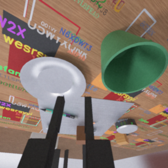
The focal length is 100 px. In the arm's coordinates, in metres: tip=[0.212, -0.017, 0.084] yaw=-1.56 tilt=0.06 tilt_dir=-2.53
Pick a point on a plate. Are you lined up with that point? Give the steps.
Plate: pixel (52, 79)
Spot straight below the gripper: (77, 51)
Offset right in the picture ≈ -0.064 m
Offset up in the picture ≈ -0.070 m
Picture right, in the arm's axes = (cos(yaw), sin(yaw)) = (cos(-1.56), sin(-1.56)) = (0.011, -1.000)
Picture up, in the arm's axes = (-sin(yaw), cos(yaw)) = (1.000, 0.011)
Move = offset right × picture right + offset up × picture up = -0.064 × (0.011, -1.000) + (-0.070) × (1.000, 0.011) = (-0.071, 0.063) m
New position = tip + move = (0.212, -0.017) + (-0.071, 0.063) = (0.141, 0.046) m
Distance to move = √((-0.071)² + 0.063²) = 0.095 m
Lined up (within 0.02 m)? 0.095 ≥ 0.02, so no
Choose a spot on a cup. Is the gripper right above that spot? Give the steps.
Cup: pixel (131, 62)
Spot straight below the gripper: (77, 51)
Offset right in the picture ≈ 0.100 m
Offset up in the picture ≈ -0.005 m
Picture right, in the arm's axes = (cos(yaw), sin(yaw)) = (cos(-1.56), sin(-1.56)) = (0.011, -1.000)
Picture up, in the arm's axes = (-sin(yaw), cos(yaw)) = (1.000, 0.011)
Move = offset right × picture right + offset up × picture up = 0.100 × (0.011, -1.000) + (-0.005) × (1.000, 0.011) = (-0.004, -0.100) m
New position = tip + move = (0.212, -0.017) + (-0.004, -0.100) = (0.208, -0.117) m
Distance to move = √((-0.004)² + (-0.100)²) = 0.100 m
Lined up (within 0.02 m)? 0.100 ≥ 0.02, so no
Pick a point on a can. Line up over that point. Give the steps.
Can: pixel (126, 125)
Spot straight below the gripper: (77, 51)
Offset right in the picture ≈ 0.179 m
Offset up in the picture ≈ -0.284 m
Picture right, in the arm's axes = (cos(yaw), sin(yaw)) = (cos(-1.56), sin(-1.56)) = (0.011, -1.000)
Picture up, in the arm's axes = (-sin(yaw), cos(yaw)) = (1.000, 0.011)
Move = offset right × picture right + offset up × picture up = 0.179 × (0.011, -1.000) + (-0.284) × (1.000, 0.011) = (-0.282, -0.182) m
New position = tip + move = (0.212, -0.017) + (-0.282, -0.182) = (-0.070, -0.199) m
Distance to move = √((-0.282)² + (-0.182)²) = 0.336 m
Lined up to begin with (within 0.02 m)? 0.336 ≥ 0.02, so no
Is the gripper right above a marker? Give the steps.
Marker: pixel (64, 115)
Spot straight below the gripper: (77, 51)
Offset right in the picture ≈ -0.056 m
Offset up in the picture ≈ -0.236 m
Picture right, in the arm's axes = (cos(yaw), sin(yaw)) = (cos(-1.56), sin(-1.56)) = (0.011, -1.000)
Picture up, in the arm's axes = (-sin(yaw), cos(yaw)) = (1.000, 0.011)
Move = offset right × picture right + offset up × picture up = -0.056 × (0.011, -1.000) + (-0.236) × (1.000, 0.011) = (-0.237, 0.053) m
New position = tip + move = (0.212, -0.017) + (-0.237, 0.053) = (-0.025, 0.036) m
Distance to move = √((-0.237)² + 0.053²) = 0.243 m
Lined up (within 0.02 m)? 0.243 ≥ 0.02, so no
